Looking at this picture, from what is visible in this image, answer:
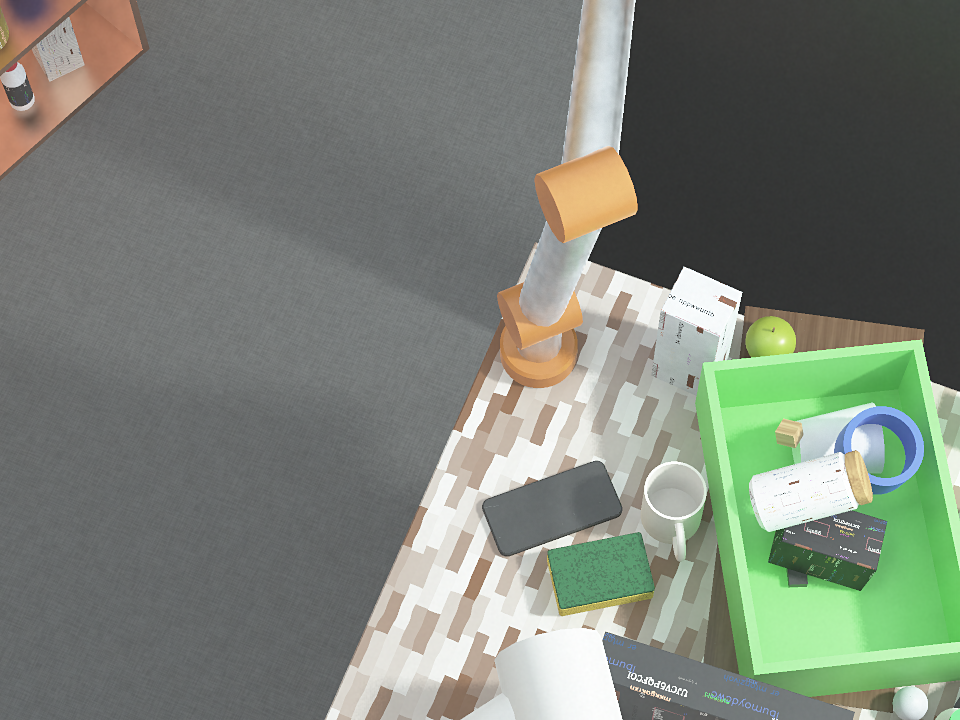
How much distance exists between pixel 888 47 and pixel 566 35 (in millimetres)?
1483

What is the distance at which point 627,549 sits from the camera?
2655mm

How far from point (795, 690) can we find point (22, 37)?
1851 millimetres

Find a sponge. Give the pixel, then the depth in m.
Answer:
(600, 574), 2.642 m

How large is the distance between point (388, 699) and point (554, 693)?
57.3 centimetres

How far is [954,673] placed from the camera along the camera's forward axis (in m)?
2.589

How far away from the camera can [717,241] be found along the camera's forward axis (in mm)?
3197

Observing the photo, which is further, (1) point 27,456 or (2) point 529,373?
(1) point 27,456

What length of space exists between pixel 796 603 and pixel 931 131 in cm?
59.5

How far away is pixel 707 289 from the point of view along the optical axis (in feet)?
8.600

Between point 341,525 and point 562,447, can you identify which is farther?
point 341,525

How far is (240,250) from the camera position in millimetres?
3884

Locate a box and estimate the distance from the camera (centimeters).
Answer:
[832,548], 259.8 centimeters

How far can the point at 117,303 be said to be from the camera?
384.5 cm

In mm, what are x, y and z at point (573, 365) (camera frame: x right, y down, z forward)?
(115, 7, 2774)

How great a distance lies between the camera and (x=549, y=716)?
2073 millimetres

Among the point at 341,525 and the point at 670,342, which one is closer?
the point at 670,342

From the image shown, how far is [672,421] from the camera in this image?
2.756m

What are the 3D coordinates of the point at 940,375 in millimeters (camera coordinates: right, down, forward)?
(670, 23, 3293)
